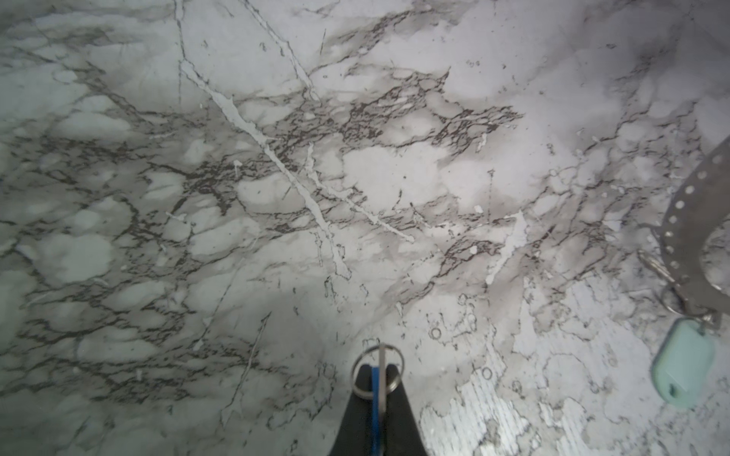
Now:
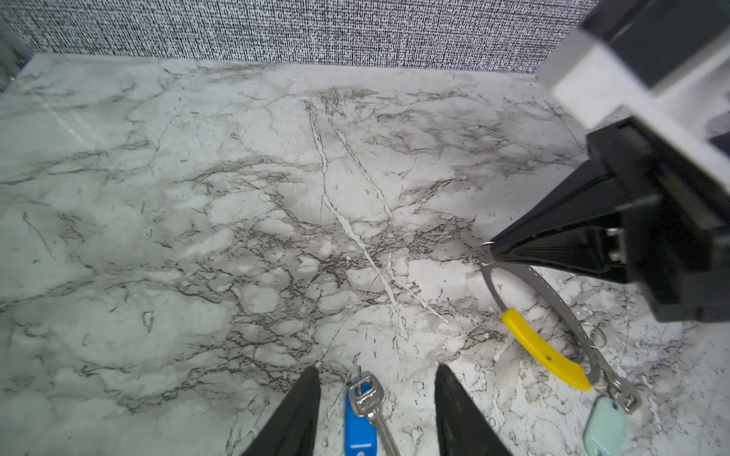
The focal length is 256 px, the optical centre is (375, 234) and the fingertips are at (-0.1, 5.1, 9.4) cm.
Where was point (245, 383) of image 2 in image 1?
[65, 402]
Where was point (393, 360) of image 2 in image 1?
[327, 315]
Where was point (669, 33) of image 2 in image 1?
out of view
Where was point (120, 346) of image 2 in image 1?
out of view
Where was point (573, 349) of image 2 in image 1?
[598, 247]
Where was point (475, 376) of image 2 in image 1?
[458, 313]
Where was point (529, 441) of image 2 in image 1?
[540, 388]
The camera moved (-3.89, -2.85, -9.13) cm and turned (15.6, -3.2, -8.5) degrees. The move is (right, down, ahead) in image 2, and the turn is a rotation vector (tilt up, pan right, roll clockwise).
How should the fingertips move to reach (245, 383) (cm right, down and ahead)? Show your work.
In image 1: (65, 402)
Lens distortion: small
With the camera's turn undone = (65, 402) rotated by (-15.6, 3.2, 8.5) degrees = (8, 446)
Disparity in x = 8 - 245 = -237 px
Pixels from centre = 8 - 375 = -367 px
Depth = (focal length * move right - pixels from centre * move ahead) / disparity = (256 * (-3.89) - (-367) * (-9.13)) / (-237) = (-995.84 - 3350.71) / (-237) = -4346.55 / (-237) = 18.3 cm
Right of the camera ≈ -9.3 cm
Down from the camera ≈ 10.0 cm
From the fingertips = (right, down, depth) - fingertips = (-9.3, 10.0, 18.3) - (-0.1, 5.1, 9.4) = (-9.2, 4.9, 8.9) cm
Between the fingers? no
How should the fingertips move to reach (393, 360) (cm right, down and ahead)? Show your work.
In image 1: (327, 315)
Lens distortion: small
With the camera's turn undone = (327, 315) rotated by (-15.6, 3.2, 8.5) degrees = (318, 391)
Disparity in x = 318 - 393 = -75 px
Pixels from centre = 318 - 375 = -57 px
Depth = (focal length * move right - pixels from centre * move ahead) / disparity = (256 * (-3.89) - (-57) * (-9.13)) / (-75) = (-995.84 - 520.41) / (-75) = -1516.25 / (-75) = 20.2 cm
Right of the camera ≈ 1.4 cm
Down from the camera ≈ 9.4 cm
From the fingertips = (right, down, depth) - fingertips = (1.4, 9.4, 20.2) - (-0.1, 5.1, 9.4) = (1.5, 4.3, 10.8) cm
Between the fingers? no
